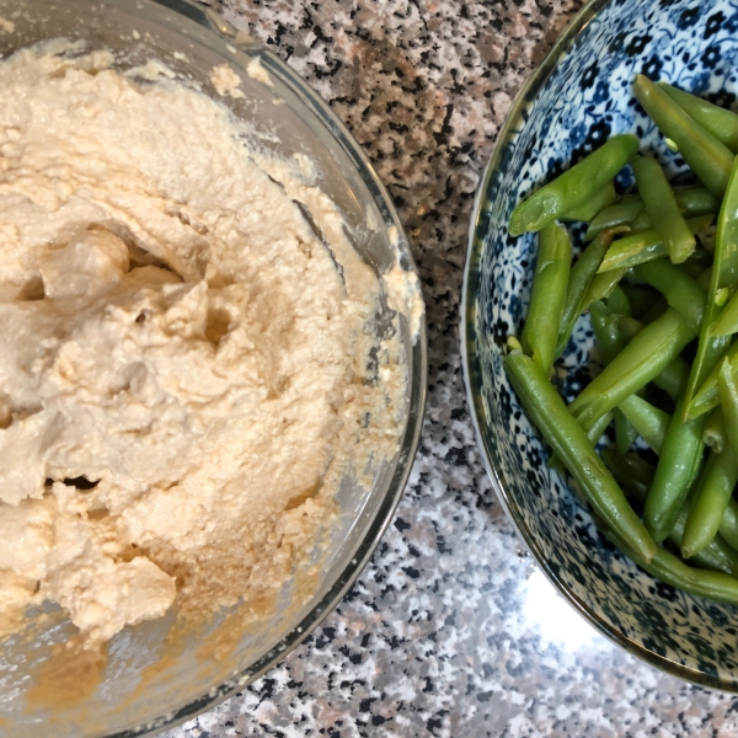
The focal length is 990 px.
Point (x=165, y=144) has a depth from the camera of 25 centimeters.
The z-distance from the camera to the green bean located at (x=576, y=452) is 24 centimeters.
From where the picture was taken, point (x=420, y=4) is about 27 centimeters away.
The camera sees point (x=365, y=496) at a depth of 25 centimeters.
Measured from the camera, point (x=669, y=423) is 25 centimeters away.
